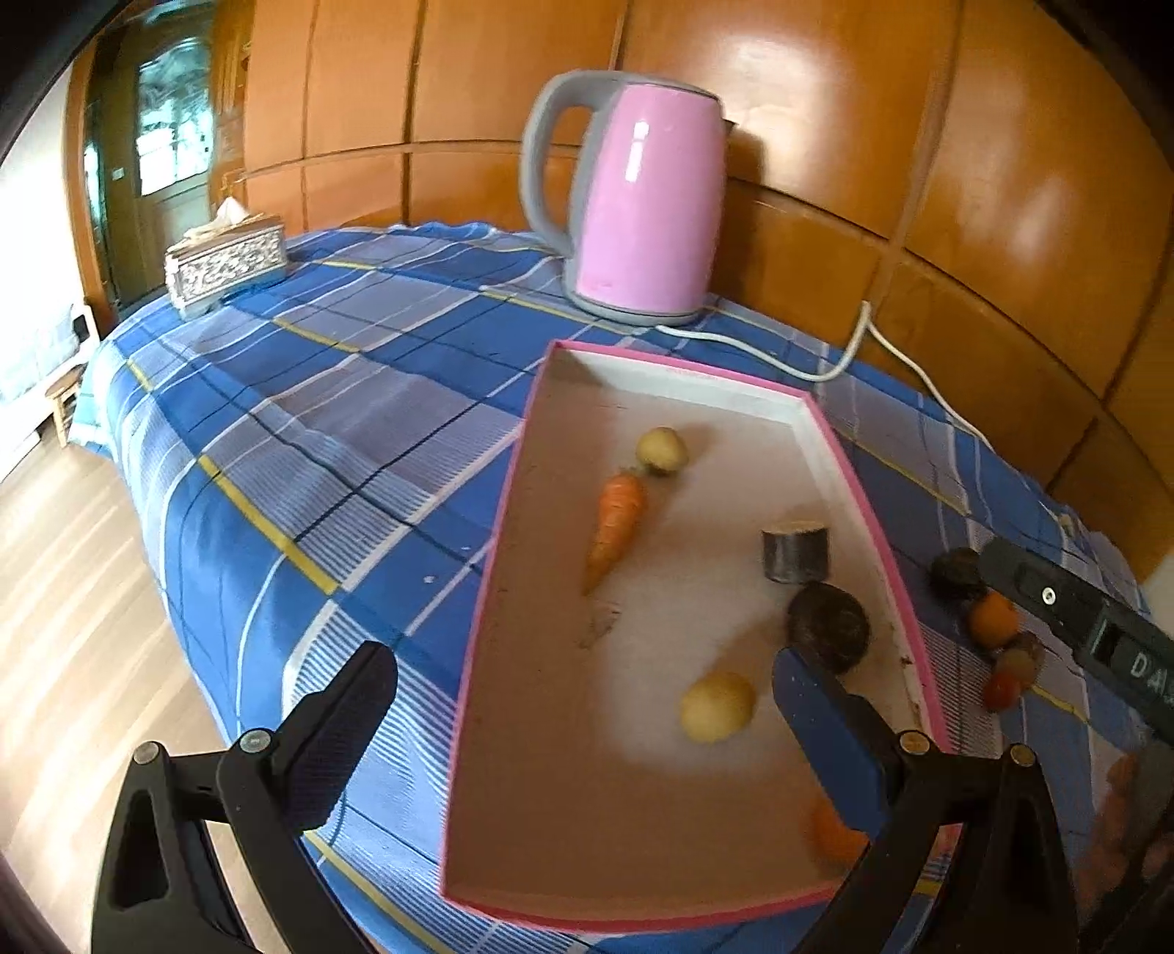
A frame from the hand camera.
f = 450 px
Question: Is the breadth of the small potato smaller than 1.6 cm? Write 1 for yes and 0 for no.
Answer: 0

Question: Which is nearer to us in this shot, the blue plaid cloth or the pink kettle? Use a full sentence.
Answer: Looking at the blue plaid cloth and the pink kettle, what sits nearer the lens is the blue plaid cloth.

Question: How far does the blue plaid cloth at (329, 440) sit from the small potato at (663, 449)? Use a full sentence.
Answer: Measured in 3D, the distance from the small potato to the blue plaid cloth is 19.2 cm.

